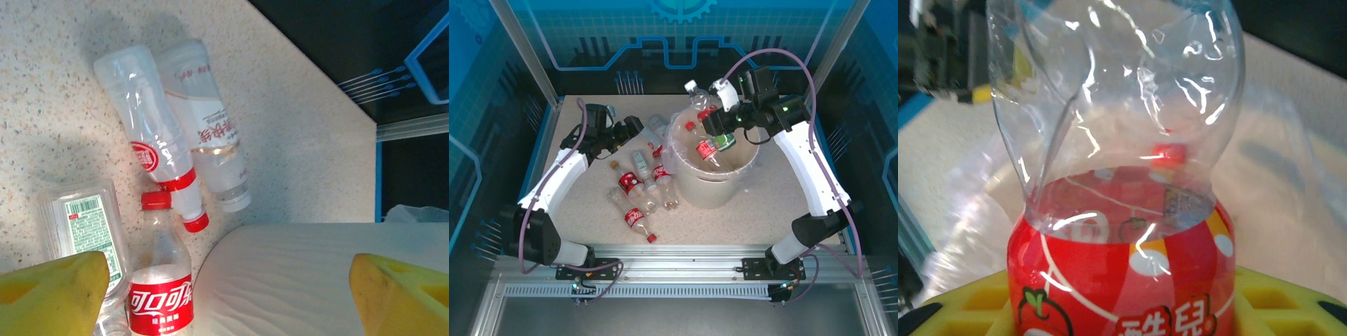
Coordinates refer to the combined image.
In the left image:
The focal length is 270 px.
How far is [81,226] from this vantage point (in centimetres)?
20.5

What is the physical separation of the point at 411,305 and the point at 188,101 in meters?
0.258

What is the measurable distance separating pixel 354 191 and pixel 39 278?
687 mm

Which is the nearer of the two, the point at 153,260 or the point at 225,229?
the point at 153,260

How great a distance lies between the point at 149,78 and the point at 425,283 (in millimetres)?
248

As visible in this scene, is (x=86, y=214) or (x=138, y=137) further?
(x=138, y=137)

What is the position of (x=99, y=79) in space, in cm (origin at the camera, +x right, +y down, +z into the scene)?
(-11.4, -8.0, 24.7)

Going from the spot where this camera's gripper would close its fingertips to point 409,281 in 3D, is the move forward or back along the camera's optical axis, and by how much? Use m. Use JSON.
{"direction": "back", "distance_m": 0.023}

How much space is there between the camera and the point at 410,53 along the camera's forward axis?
0.521 metres

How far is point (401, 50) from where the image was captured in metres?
0.515

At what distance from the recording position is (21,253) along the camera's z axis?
22.5cm

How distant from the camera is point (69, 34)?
264 mm

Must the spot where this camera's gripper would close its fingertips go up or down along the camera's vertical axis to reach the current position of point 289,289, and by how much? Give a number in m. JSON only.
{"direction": "down", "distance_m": 0.074}

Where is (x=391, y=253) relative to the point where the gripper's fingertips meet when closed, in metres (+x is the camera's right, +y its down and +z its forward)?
(0.131, 0.034, 0.122)

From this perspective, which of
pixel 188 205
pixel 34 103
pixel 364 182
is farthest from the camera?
pixel 364 182

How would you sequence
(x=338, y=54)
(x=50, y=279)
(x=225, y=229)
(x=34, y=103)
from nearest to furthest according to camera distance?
(x=50, y=279), (x=34, y=103), (x=225, y=229), (x=338, y=54)

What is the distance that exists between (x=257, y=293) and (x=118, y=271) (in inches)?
5.00

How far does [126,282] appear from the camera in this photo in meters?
0.227

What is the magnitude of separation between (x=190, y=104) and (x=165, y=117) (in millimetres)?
35

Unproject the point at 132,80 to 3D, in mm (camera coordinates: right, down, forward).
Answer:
(-83, -78, 243)

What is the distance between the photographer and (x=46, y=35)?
251mm

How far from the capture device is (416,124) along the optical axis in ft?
2.431

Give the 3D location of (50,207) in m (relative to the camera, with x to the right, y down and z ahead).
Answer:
(-0.126, 0.028, 0.196)

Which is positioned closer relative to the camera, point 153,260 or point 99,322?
point 99,322

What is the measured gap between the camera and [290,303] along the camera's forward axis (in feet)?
0.758

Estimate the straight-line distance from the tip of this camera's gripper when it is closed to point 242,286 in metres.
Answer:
0.199

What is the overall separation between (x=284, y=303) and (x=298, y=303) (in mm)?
13
